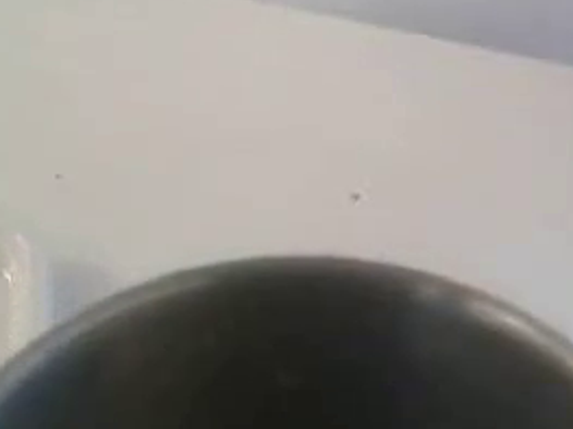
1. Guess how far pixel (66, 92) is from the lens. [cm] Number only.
38.4
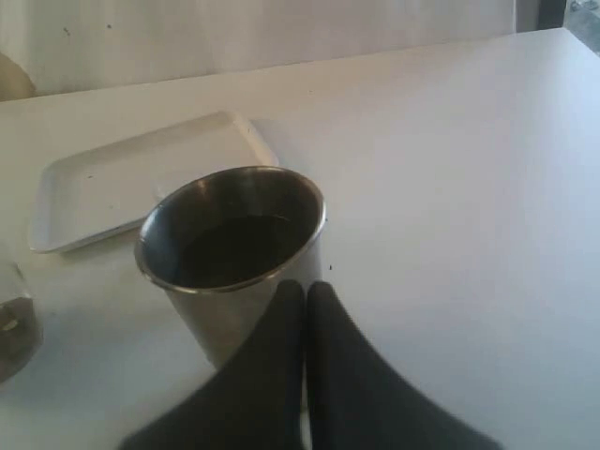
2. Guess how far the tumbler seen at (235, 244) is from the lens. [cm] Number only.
26.1
